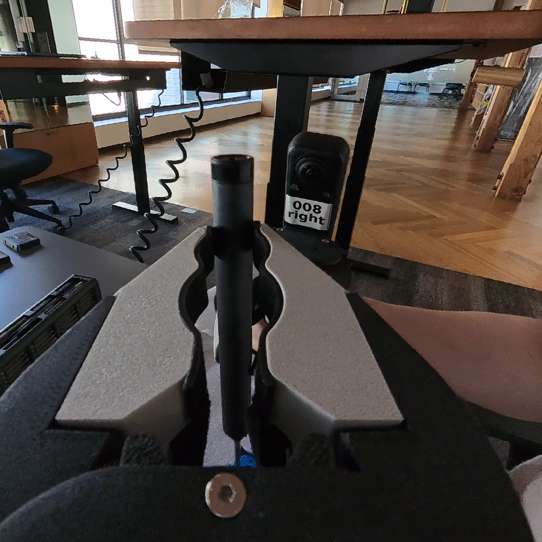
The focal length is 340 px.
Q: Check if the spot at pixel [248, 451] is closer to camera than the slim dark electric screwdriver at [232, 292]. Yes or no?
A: no
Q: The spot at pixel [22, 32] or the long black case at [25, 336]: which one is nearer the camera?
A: the long black case at [25, 336]
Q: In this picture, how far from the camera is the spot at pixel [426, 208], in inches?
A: around 115in
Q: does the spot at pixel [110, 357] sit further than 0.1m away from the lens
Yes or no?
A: no
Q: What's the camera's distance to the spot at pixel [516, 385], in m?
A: around 0.33m
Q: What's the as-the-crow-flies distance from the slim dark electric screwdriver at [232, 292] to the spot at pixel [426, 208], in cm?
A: around 309cm
